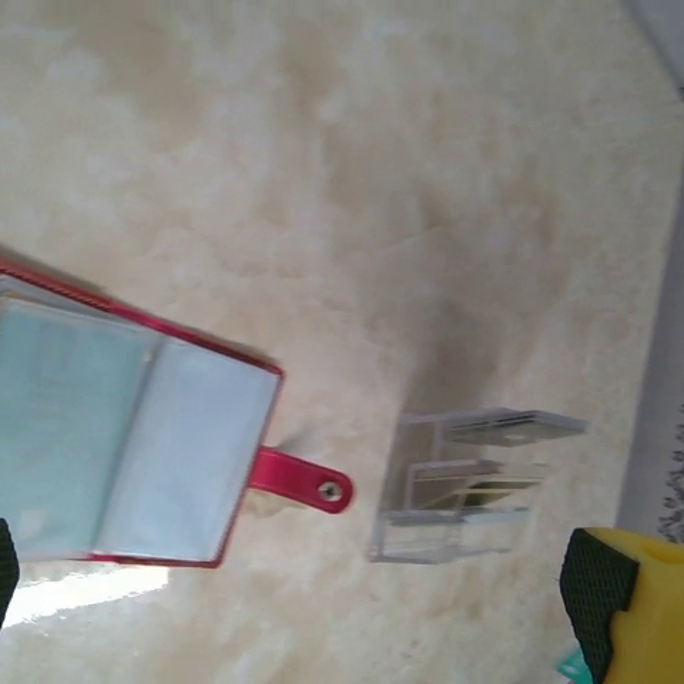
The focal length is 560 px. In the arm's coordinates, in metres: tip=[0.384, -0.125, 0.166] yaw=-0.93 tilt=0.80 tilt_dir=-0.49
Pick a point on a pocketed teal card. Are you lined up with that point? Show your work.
Pocketed teal card: pixel (57, 398)
Going straight down, the gripper lands at: (12, 401)
Error right in the picture ~ 0.015 m
Error up in the picture ~ -0.001 m
Picture right, in the arm's axes = (cos(yaw), sin(yaw)) = (cos(-0.93), sin(-0.93)) = (0.598, -0.802)
Picture up, in the arm's axes = (-sin(yaw), cos(yaw)) = (0.802, 0.598)
Move = error right * picture right + error up * picture up = 0.015 * (0.598, -0.802) + (-0.001) * (0.802, 0.598) = (0.008, -0.013) m
New position = tip + move = (0.384, -0.125) + (0.008, -0.013) = (0.392, -0.138) m
Distance to move = sqrt(0.008**2 + (-0.013)**2) = 0.015 m
Lined up (within 0.02 m)? 0.015 < 0.02, so yes
